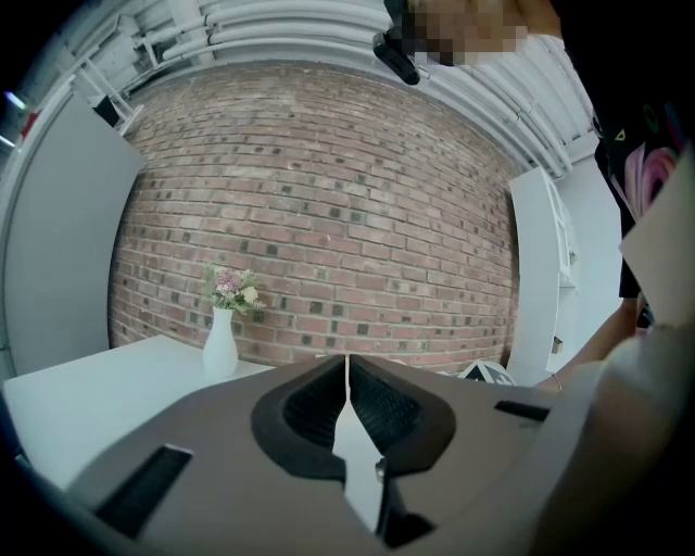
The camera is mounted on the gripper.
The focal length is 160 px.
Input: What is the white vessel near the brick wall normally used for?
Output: It is a vase, normally used for holding and displaying flowers.
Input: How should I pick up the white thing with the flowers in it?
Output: Gently, keeping it upright.
Input: Distance of the vase at (220, 339) relative to the spot at pixel (260, 210)?
Output: 0.466 meters
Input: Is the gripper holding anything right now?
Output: No, the gripper doesn't appear to be holding anything.
